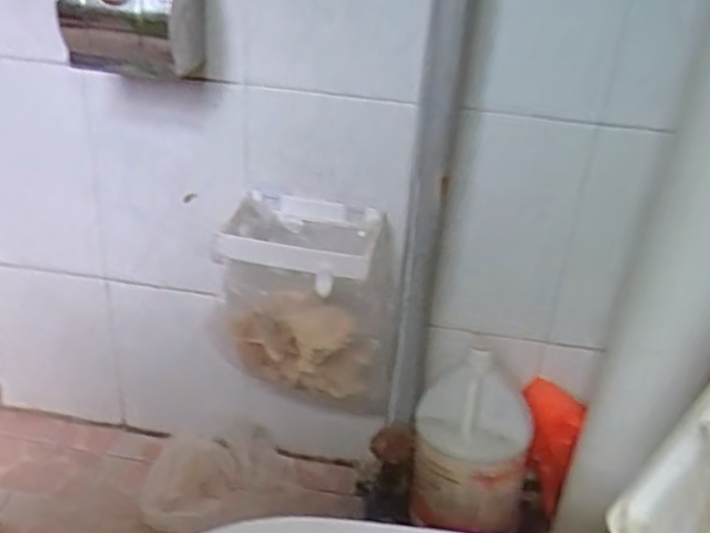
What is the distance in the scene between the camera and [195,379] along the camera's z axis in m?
1.050

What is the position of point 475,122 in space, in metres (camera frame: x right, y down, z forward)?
(0.129, -0.154, 0.746)

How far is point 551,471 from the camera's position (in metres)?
0.935

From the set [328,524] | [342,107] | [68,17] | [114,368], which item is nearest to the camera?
[328,524]

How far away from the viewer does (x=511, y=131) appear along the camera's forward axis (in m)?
0.795

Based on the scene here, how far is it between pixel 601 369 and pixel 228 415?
54.8cm

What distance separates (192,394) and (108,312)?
0.176m

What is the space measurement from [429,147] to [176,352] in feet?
1.700

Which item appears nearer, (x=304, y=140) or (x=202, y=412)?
(x=304, y=140)

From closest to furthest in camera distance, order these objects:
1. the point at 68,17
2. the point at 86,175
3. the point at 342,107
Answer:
1. the point at 68,17
2. the point at 342,107
3. the point at 86,175

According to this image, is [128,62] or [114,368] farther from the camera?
[114,368]

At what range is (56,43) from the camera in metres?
0.814

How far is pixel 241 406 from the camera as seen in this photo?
1057mm

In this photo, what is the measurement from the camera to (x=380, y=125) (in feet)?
2.706

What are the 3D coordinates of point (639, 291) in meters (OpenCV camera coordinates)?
(0.369, 0.032, 0.902)

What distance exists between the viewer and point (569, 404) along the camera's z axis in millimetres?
907

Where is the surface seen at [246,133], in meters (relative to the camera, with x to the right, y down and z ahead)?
(-0.134, -0.164, 0.858)

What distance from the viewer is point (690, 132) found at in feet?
2.497

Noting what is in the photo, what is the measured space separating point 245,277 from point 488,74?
387 millimetres

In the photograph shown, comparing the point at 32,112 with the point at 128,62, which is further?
the point at 32,112

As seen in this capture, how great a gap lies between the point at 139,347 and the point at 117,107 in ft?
1.214

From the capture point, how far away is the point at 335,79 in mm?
1004

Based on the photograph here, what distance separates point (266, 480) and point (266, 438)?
67 millimetres
